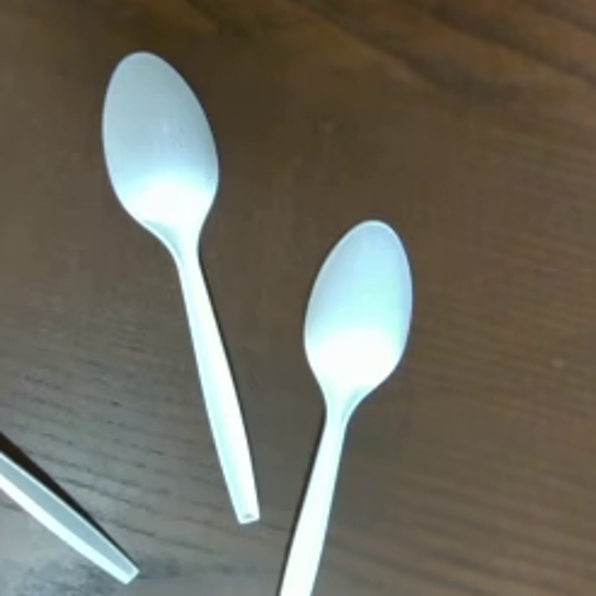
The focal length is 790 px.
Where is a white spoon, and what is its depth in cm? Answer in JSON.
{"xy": [161, 149], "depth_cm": 26.6}
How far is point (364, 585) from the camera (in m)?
0.299
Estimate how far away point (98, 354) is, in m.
0.282
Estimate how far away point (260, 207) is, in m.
0.274
